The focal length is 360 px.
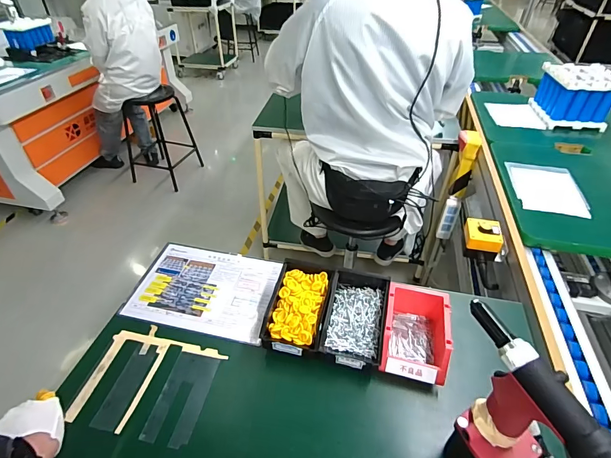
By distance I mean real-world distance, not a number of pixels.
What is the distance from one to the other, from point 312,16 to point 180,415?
90.7 centimetres

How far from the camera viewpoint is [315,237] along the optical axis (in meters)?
1.605

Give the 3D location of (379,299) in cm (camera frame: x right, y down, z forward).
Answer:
(13.8, 13.3, 67.8)

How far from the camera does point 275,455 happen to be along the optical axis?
522 millimetres

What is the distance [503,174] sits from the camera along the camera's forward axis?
3.421 ft

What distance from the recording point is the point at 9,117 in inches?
67.51

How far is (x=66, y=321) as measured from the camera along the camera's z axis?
6.021ft

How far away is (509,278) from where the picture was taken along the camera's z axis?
829mm

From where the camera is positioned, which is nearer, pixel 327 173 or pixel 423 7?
pixel 423 7

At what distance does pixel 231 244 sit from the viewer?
9.052ft

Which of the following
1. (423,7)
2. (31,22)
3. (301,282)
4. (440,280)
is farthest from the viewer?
(31,22)

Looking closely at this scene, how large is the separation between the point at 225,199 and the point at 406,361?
2.308 meters

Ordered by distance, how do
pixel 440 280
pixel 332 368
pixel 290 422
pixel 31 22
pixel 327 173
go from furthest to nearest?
pixel 31 22 → pixel 440 280 → pixel 327 173 → pixel 332 368 → pixel 290 422

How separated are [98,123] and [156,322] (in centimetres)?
212.7

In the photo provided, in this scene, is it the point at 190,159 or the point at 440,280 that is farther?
the point at 190,159

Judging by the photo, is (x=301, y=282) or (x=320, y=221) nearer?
(x=301, y=282)

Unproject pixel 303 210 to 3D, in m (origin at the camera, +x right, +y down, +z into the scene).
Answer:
(-0.013, -0.082, 1.601)

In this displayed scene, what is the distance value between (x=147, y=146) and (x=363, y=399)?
2.442m

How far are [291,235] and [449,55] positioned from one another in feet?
4.301

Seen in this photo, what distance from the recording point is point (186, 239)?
96.75 inches

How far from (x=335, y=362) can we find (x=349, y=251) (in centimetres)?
79.1

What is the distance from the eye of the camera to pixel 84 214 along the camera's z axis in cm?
215.5

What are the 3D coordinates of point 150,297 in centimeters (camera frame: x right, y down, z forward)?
(-32.6, 14.4, 73.1)
